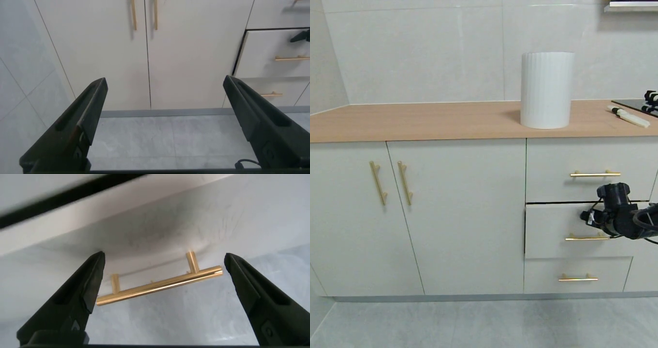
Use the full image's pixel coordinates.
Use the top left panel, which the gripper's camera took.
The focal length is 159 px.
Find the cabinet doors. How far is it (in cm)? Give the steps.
Pixel: (145, 48)
Endpoints: (58, 56), (146, 51)
Span in pixels = sqrt((146 - 58)^2 + (56 - 51)^2) = 88 px
Physical span ≈ 39.9 cm
Depth = focal length * physical span / span in pixels = 159 * 39.9 / 88 = 72.1 cm
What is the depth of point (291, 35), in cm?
66.4
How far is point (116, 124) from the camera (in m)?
0.99
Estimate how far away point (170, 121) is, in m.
0.99
